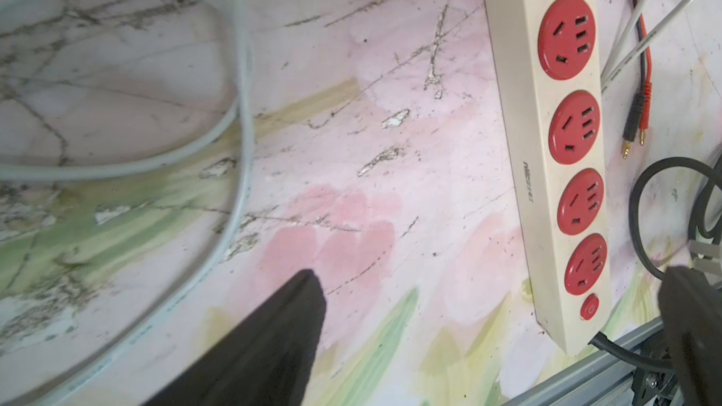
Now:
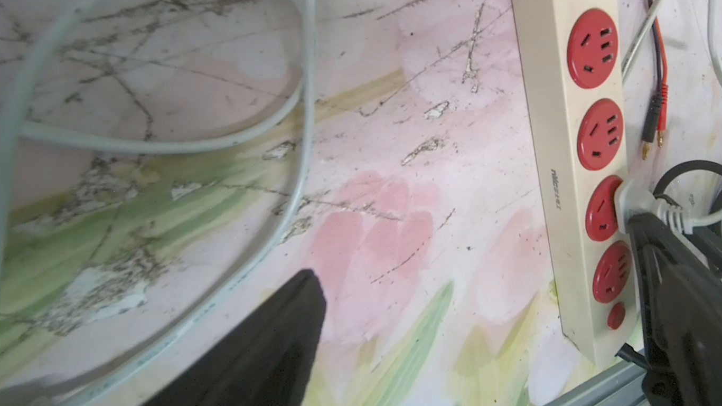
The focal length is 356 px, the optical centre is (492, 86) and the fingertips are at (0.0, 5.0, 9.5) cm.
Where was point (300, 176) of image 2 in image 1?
[240, 192]
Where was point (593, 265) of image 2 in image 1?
[566, 258]
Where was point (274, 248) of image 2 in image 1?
[217, 266]
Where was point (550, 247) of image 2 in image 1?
[524, 247]
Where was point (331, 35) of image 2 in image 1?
[272, 45]
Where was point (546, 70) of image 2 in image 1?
[516, 63]
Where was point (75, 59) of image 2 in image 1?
out of view
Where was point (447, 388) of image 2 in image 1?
[413, 388]
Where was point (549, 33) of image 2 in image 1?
[518, 23]
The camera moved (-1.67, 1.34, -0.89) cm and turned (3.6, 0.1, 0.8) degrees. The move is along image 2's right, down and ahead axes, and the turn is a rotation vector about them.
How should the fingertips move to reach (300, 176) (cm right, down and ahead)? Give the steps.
Same point in image 1: (240, 192)
Lens distortion: small
With the camera's turn undone = (240, 192) rotated by (-3.6, -0.1, -0.8) degrees = (235, 221)
Disparity in x = 235 - 300 = -65 px
Pixels from centre = 235 - 492 = -257 px
Depth = (focal length × move right - pixels from centre × move ahead) / disparity = (356 × (-1.67) - (-257) × (-0.89)) / (-65) = (-594.52 - 228.73) / (-65) = -823.25 / (-65) = 12.7 cm
Right of the camera ≈ -6.9 cm
Down from the camera ≈ 3.0 cm
From the fingertips = (right, down, depth) - fingertips = (-6.9, 3.0, 12.7) - (0.0, 5.0, 9.5) = (-6.9, -2.0, 3.2) cm
If I closed now, would that point be between the fingertips? no
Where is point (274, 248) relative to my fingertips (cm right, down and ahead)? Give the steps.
Same point in image 1: (217, 266)
Lens distortion: small
With the camera's turn undone = (217, 266) rotated by (-3.6, -0.1, -0.8) degrees = (209, 299)
Disparity in x = 209 - 274 = -65 px
Pixels from centre = 209 - 492 = -283 px
Depth = (focal length × move right - pixels from centre × move ahead) / disparity = (356 × (-1.67) - (-283) × (-0.89)) / (-65) = (-594.52 - 251.87) / (-65) = -846.39 / (-65) = 13.0 cm
Right of the camera ≈ -8.0 cm
Down from the camera ≈ 5.5 cm
From the fingertips = (right, down, depth) - fingertips = (-8.0, 5.5, 13.0) - (0.0, 5.0, 9.5) = (-8.0, 0.5, 3.5) cm
If I closed now, would that point be between the fingertips? no
